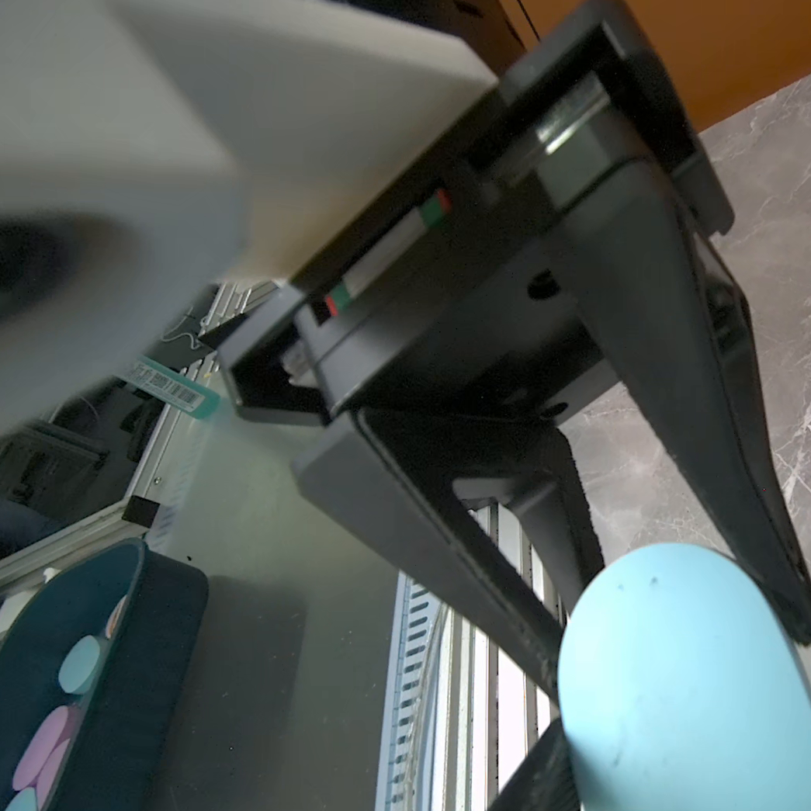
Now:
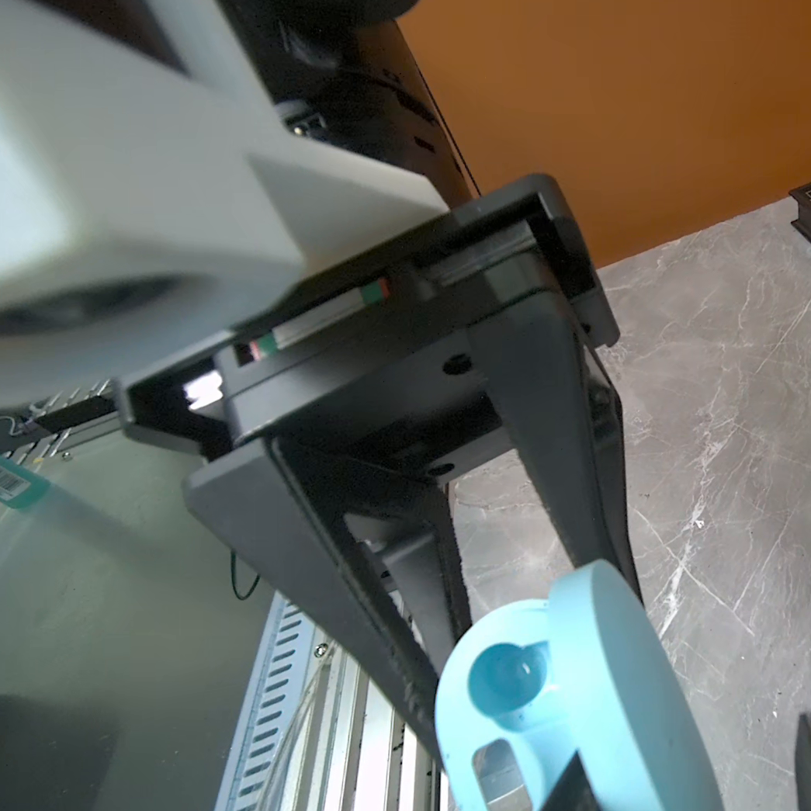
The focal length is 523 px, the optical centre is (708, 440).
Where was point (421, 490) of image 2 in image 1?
[537, 435]
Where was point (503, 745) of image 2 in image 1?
moved
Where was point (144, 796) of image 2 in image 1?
[332, 666]
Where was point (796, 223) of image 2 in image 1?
out of view
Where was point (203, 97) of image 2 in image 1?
out of view
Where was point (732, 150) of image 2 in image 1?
out of view
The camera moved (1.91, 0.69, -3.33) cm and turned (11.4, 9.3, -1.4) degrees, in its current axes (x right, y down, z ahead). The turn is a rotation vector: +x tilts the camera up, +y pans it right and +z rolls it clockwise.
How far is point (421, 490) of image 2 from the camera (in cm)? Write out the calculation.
In image 1: (537, 435)
Lens distortion: small
Corrected for the turn = (537, 435) rotated by (-11.4, -9.3, 1.4) degrees = (431, 538)
Disparity in y = 538 − 490 = 48 px
Pixels from centre = 538 − 440 = 98 px
Depth = (focal length × move down − pixels from centre × move ahead) / disparity = (523 × 0.69 − 98 × (-3.33)) / 48 = (360.87 − (-326.34)) / 48 = 687.21 / 48 = 14.3 cm
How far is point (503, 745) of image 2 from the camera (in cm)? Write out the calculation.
In image 1: it moved, so can't triangulate
Estimated depth ≈ 10.0 cm
